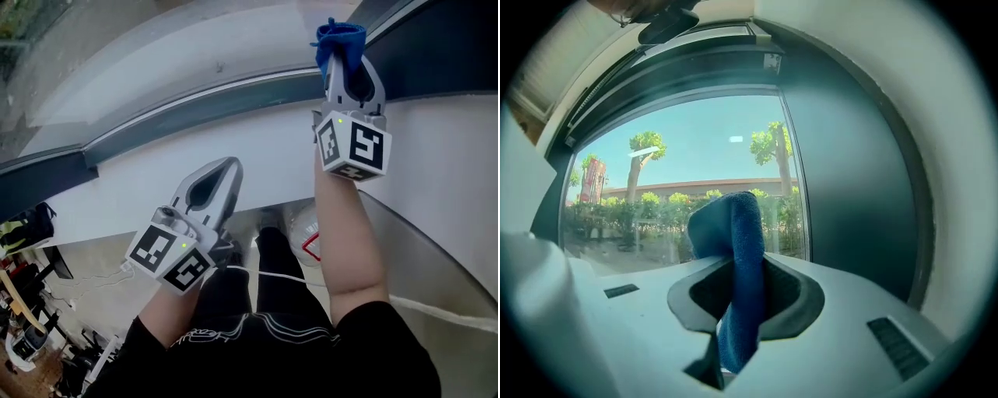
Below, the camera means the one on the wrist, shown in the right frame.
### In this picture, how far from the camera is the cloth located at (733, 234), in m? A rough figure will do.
0.10

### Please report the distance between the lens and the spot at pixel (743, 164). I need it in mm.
246

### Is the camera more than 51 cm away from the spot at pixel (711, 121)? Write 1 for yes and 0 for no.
0

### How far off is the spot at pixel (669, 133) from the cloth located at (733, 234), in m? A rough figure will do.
0.30

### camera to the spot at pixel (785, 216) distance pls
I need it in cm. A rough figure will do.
23

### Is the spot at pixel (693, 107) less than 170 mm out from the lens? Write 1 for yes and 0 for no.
0

